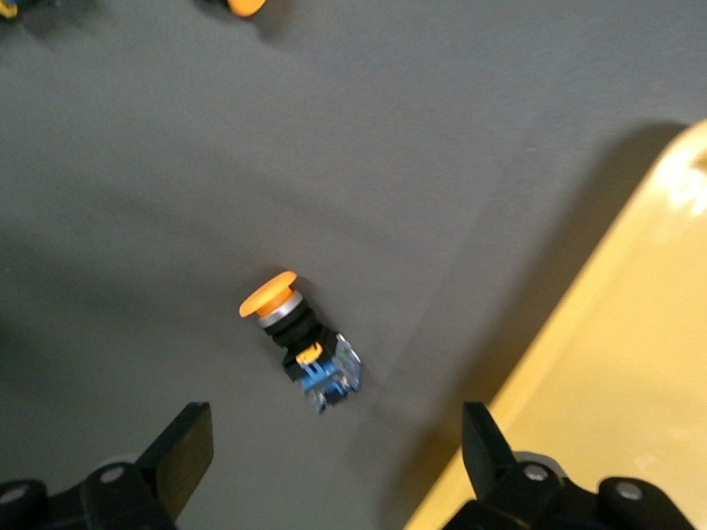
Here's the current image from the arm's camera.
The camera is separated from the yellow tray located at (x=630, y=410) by 277 millimetres.
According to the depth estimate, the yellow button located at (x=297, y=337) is 243 millimetres from the camera.
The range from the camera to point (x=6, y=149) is 251 millimetres.
